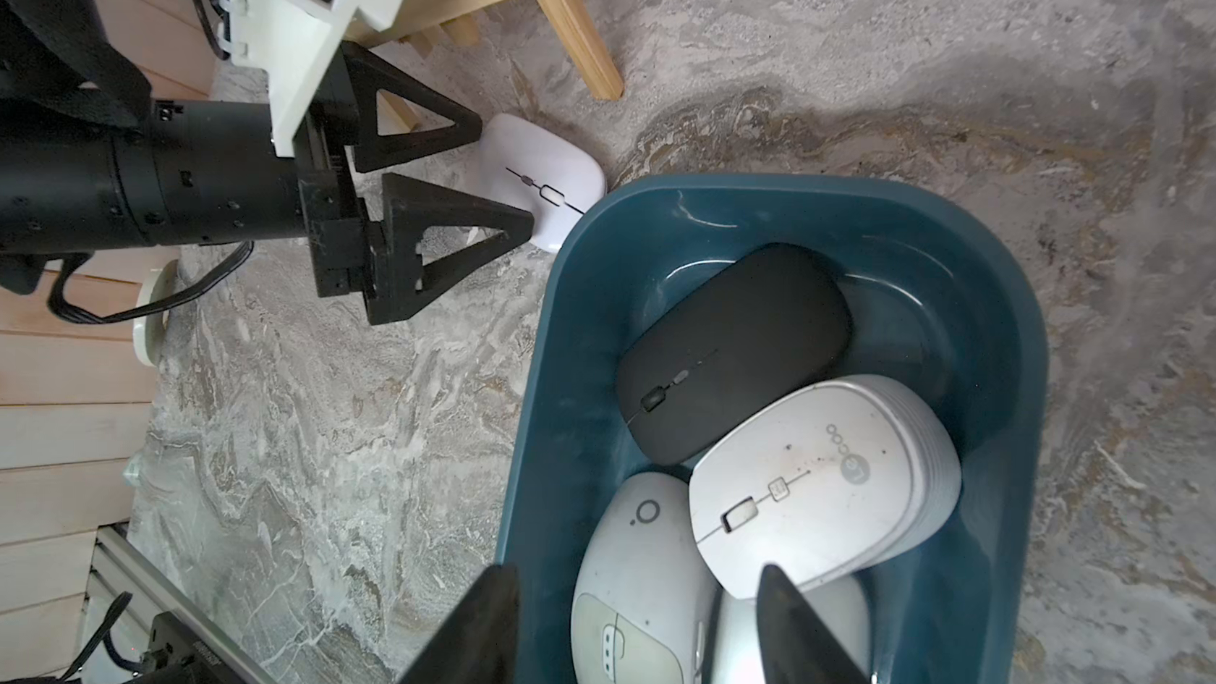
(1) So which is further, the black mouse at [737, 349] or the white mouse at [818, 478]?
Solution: The black mouse is further away.
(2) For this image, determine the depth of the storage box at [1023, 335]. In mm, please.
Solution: 130 millimeters or so.
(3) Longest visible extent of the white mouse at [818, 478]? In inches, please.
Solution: Somewhere around 4.0 inches.
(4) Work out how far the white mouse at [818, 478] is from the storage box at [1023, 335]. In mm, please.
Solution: Around 76 millimeters, point to point.
